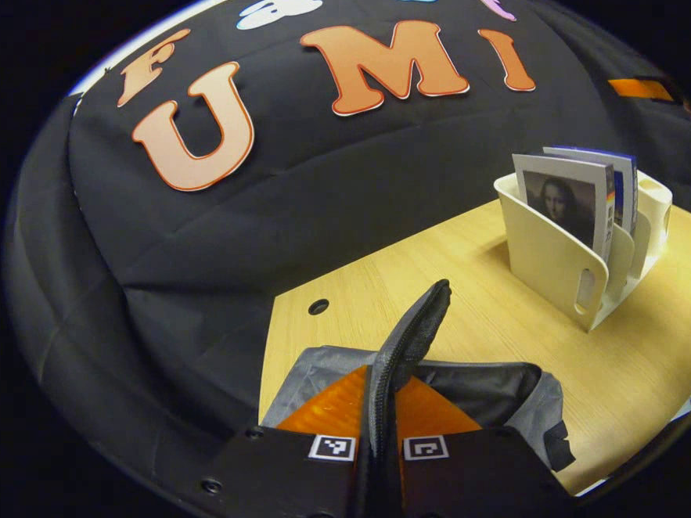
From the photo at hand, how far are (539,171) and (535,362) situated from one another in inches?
12.30

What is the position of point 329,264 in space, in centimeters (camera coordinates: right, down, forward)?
(-4.6, 1.9, 73.4)

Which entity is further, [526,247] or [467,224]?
[467,224]

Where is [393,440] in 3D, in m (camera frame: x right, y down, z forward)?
(0.014, 0.072, 0.064)

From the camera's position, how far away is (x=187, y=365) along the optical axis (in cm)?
68.8

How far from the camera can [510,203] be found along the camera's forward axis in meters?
0.31

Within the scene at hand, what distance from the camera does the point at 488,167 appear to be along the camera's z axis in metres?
0.61

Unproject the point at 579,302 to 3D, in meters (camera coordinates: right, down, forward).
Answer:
(0.318, 0.065, 0.226)

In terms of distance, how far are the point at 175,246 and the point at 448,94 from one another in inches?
34.48

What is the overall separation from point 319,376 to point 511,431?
0.34 metres

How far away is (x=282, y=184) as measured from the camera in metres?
0.57

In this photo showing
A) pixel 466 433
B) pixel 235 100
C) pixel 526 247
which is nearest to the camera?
pixel 466 433

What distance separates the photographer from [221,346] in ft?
2.50

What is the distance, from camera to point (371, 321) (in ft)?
1.57

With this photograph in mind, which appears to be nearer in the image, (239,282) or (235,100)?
(235,100)

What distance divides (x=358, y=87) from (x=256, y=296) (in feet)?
2.37

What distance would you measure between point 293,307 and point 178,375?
0.57 metres

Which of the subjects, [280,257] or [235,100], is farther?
[280,257]

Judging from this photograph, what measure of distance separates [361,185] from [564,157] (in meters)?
0.47

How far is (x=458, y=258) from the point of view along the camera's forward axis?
20.87 inches

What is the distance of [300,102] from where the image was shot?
457 mm

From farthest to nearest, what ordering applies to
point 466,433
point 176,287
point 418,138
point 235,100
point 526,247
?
point 176,287 > point 418,138 > point 235,100 > point 526,247 > point 466,433

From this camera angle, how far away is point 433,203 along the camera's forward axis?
66.6cm
